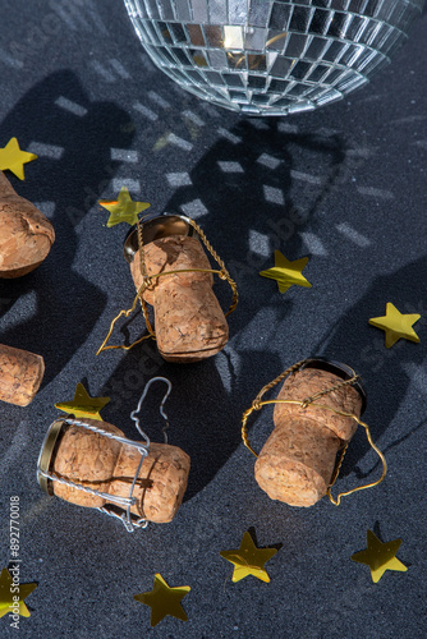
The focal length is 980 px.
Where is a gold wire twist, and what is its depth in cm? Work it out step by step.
Pixel: (312, 403)
Edge pixels: (266, 384), (381, 479)
Span in pixels = sqrt((381 - 266)**2 + (479 - 384)**2) = 149 px
Real span ~ 5.0 cm
Depth = focal length * real span / span in pixels = 980 * 5.0 / 149 = 32.9 cm
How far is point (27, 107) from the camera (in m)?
0.410
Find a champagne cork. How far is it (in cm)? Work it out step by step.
Pixel: (114, 470)
Edge pixels: (41, 450), (184, 490)
Span in pixels = sqrt((184 - 41)**2 + (490 - 450)**2) = 148 px
Real span ~ 4.8 cm
Depth = focal length * real span / span in pixels = 980 * 4.8 / 148 = 31.8 cm
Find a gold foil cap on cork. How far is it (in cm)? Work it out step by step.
Pixel: (49, 455)
Edge pixels: (42, 490), (56, 419)
Span in pixels = sqrt((56 - 42)**2 + (490 - 419)**2) = 72 px
Real span ~ 2.3 cm
Depth = focal length * real span / span in pixels = 980 * 2.3 / 72 = 31.3 cm
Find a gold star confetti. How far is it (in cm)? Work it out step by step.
Pixel: (249, 560)
Edge pixels: (220, 552), (265, 562)
Span in pixels = sqrt((265 - 220)**2 + (562 - 552)**2) = 46 px
Real span ~ 1.5 cm
Depth = focal length * real span / span in pixels = 980 * 1.5 / 46 = 32.0 cm
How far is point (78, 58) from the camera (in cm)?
43.0
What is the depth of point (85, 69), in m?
0.426
